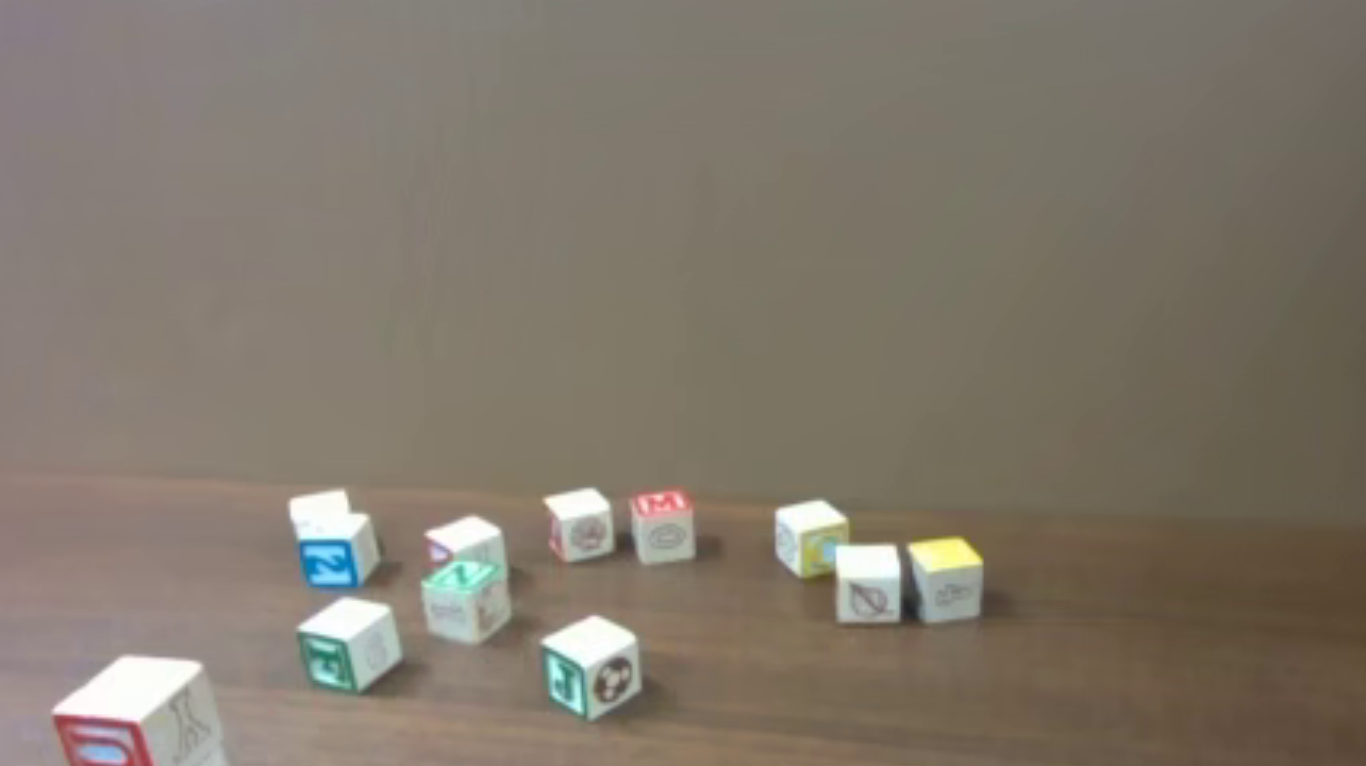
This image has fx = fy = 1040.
> the pale wooden cube at (x=592, y=649), width
[inches] Leave out the unit.
1.6
> width of the green-lettered cube at (x=464, y=588) in inches? Leave out the unit.
1.5
> camera to the red-faced cube at (x=135, y=719) distance pls
[inches] Leave out the unit.
11.6
